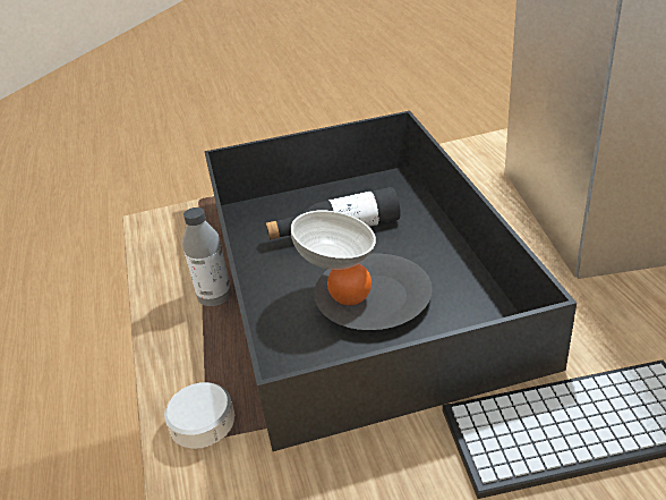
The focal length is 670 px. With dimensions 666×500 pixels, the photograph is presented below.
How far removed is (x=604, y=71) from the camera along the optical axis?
33.49 inches

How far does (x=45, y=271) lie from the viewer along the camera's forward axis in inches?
95.62

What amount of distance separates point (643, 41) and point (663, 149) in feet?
0.551

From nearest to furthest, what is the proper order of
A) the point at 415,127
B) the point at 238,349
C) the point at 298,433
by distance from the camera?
the point at 298,433 → the point at 238,349 → the point at 415,127

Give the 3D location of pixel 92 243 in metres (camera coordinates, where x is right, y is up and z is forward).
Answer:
(-0.909, 0.026, 2.549)

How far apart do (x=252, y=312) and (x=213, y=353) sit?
0.309 feet

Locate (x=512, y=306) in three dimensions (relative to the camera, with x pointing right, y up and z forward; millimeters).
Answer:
(267, -84, 997)

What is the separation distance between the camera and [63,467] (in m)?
1.730

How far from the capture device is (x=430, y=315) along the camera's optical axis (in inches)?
39.28

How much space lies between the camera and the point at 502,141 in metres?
1.414

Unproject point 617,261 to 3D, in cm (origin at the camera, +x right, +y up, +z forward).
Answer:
(43.8, -1.7, 102.8)

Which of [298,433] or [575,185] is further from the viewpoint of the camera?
[575,185]

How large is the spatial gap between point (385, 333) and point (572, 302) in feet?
0.895

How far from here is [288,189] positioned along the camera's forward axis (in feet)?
4.329

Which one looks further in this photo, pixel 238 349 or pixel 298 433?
pixel 238 349

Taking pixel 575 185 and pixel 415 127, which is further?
pixel 415 127

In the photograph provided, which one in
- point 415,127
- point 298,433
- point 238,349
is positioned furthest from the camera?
point 415,127

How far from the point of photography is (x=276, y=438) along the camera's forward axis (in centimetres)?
82.0

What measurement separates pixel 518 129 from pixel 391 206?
27.3 cm

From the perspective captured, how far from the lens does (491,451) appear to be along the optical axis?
0.787 meters

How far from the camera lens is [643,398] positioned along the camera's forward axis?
2.705ft

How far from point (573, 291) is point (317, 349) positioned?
399 mm

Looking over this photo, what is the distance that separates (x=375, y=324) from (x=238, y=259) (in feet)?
0.997
